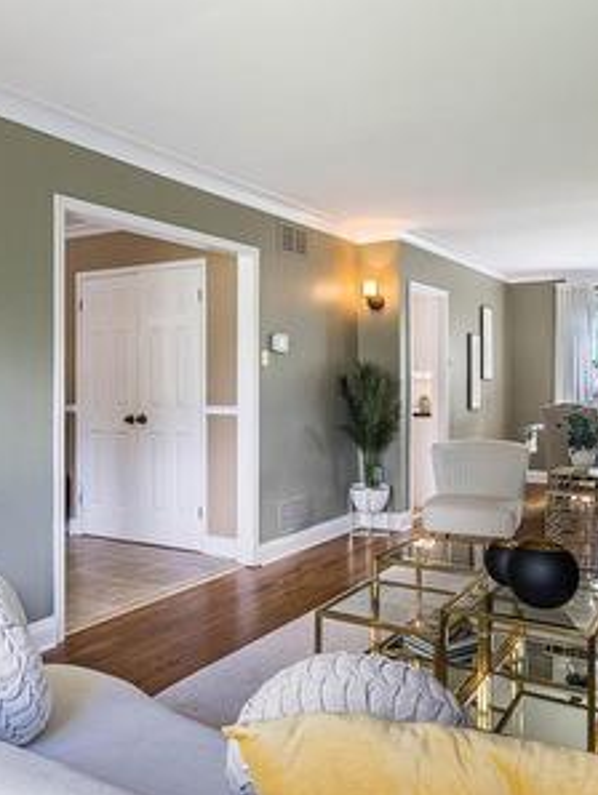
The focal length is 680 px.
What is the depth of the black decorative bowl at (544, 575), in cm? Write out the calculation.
Endpoints: (508, 575), (580, 575)
Physical size ≈ 25.0 cm
Size in pixels = 580 − 508 = 72 px
Distance from the camera = focal length × physical size / size in pixels = 680 × 25.0 / 72 = 236.1 cm
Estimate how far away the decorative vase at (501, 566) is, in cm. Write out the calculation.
Endpoints: (500, 540), (500, 586)
Physical size ≈ 16.9 cm
Size in pixels = 586 − 540 = 46 px
Distance from the camera = focal length × physical size / size in pixels = 680 × 16.9 / 46 = 249.8 cm
